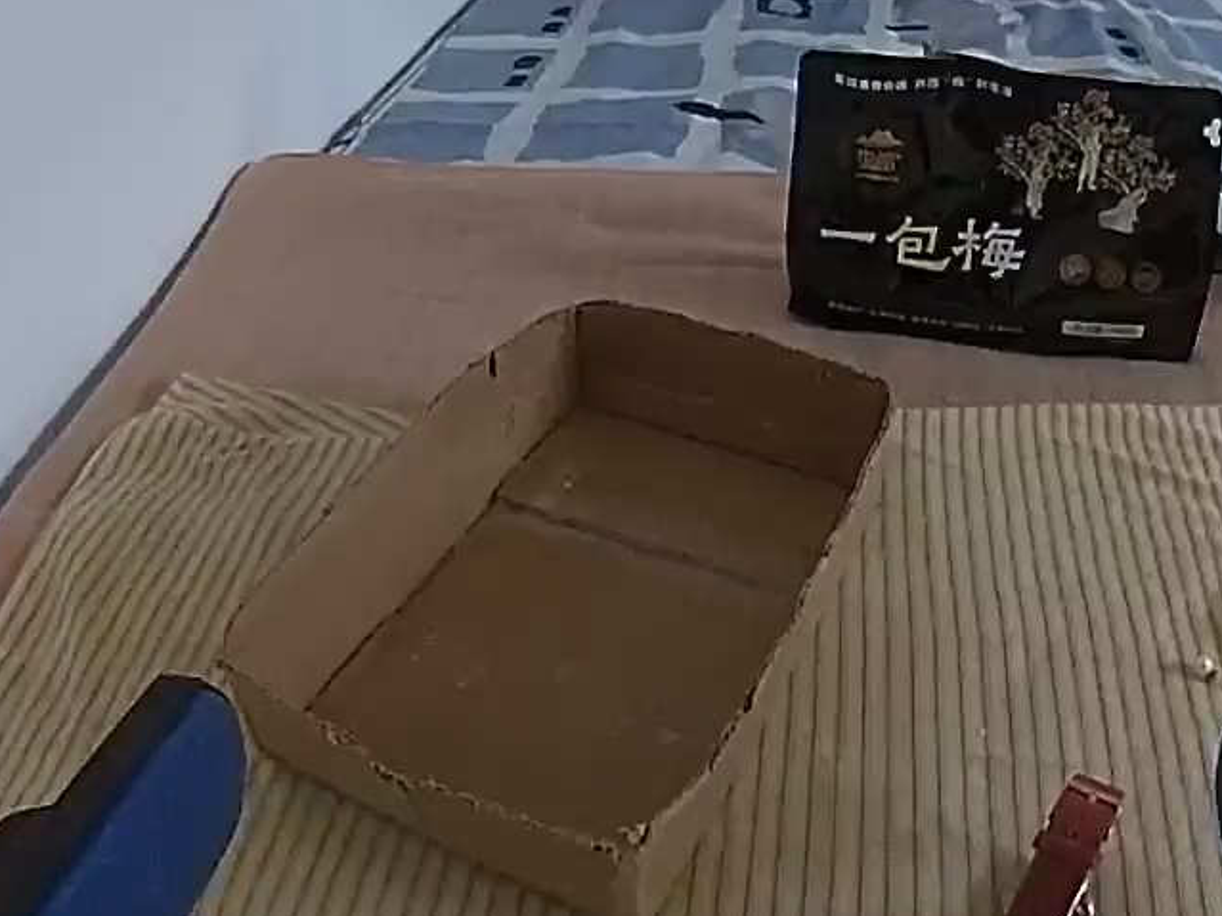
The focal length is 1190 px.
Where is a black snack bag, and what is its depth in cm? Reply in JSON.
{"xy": [974, 201], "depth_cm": 62.5}
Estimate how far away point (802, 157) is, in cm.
63.1
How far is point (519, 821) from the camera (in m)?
0.32
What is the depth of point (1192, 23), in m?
1.22
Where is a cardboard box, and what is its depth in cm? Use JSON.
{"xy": [526, 633], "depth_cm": 46.2}
